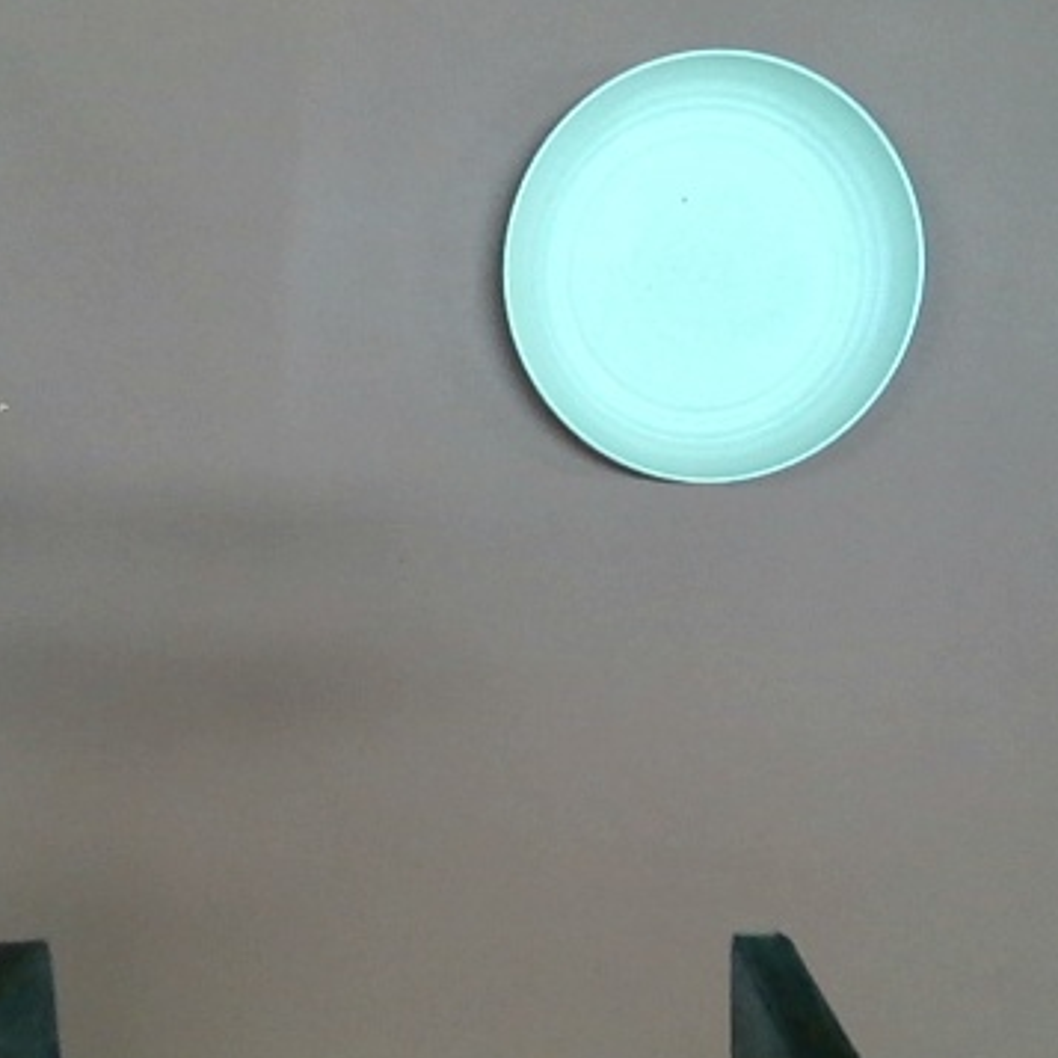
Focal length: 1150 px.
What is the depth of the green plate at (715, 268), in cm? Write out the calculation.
Actual size ≈ 22.9 cm
Opposite edges: (714, 51), (714, 484)
Size in the image = 484 − 51 = 433 px
Depth = focal length × actual size ÷ size in the image = 1150 × 22.9 ÷ 433 = 60.8 cm
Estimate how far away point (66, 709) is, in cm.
65.4
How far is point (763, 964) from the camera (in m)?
0.137
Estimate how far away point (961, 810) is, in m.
0.670
